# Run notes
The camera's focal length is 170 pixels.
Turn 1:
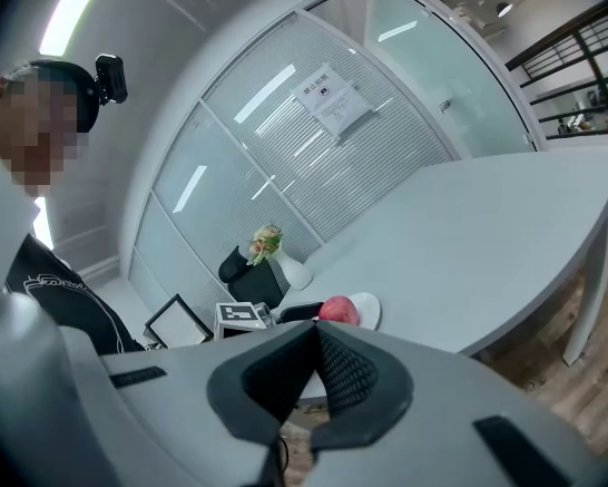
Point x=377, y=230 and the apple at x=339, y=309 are 43.7 centimetres apart.
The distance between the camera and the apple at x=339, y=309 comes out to 27.3 centimetres.
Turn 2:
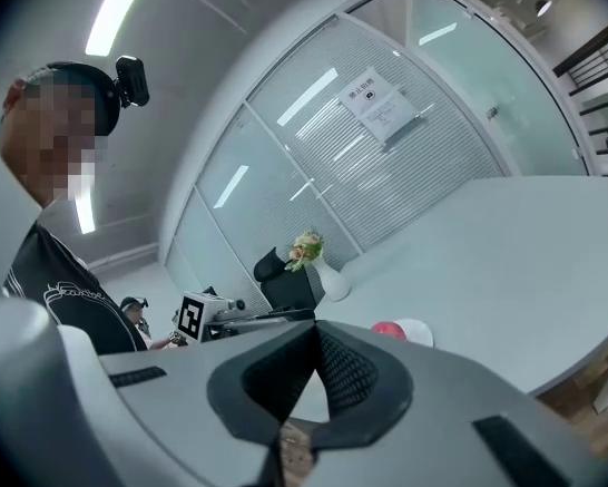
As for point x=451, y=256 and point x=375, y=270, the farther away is point x=375, y=270.
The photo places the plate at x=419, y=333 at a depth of 23.3 centimetres.
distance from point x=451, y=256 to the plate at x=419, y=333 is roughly 25.2 centimetres
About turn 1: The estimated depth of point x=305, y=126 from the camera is 99.5 centimetres.
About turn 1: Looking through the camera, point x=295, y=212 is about 120.5 centimetres away.
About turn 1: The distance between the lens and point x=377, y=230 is 60.8 centimetres.
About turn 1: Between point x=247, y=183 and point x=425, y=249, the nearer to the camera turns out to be point x=425, y=249.
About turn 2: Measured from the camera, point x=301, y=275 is 110.6 centimetres away.
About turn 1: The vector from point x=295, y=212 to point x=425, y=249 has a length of 99.0 centimetres.
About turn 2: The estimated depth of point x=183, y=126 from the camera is 169.8 centimetres.
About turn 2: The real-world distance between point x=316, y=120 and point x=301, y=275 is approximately 108.3 centimetres.
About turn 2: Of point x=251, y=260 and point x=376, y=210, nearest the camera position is point x=376, y=210.
